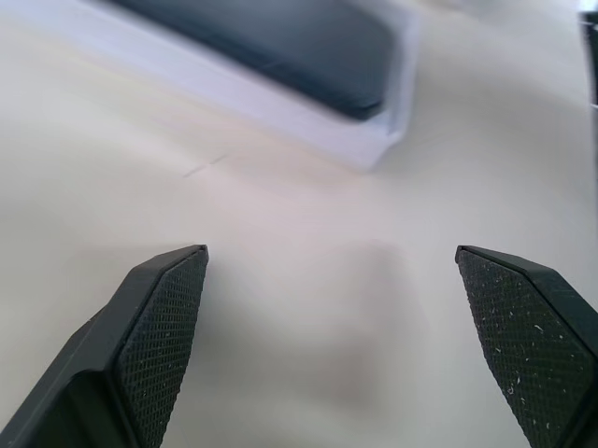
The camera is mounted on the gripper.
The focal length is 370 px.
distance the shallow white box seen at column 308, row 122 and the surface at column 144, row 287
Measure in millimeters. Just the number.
83
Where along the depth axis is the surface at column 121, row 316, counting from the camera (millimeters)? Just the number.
62
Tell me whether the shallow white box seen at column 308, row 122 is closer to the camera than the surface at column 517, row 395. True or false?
false
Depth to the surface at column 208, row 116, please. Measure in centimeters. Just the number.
12.6
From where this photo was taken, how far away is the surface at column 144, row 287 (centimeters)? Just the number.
6.9
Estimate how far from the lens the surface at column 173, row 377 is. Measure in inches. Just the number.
3.0
